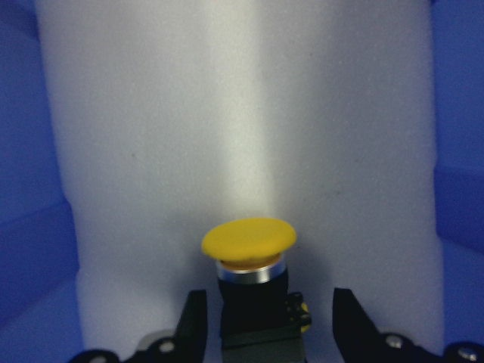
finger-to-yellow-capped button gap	42mm
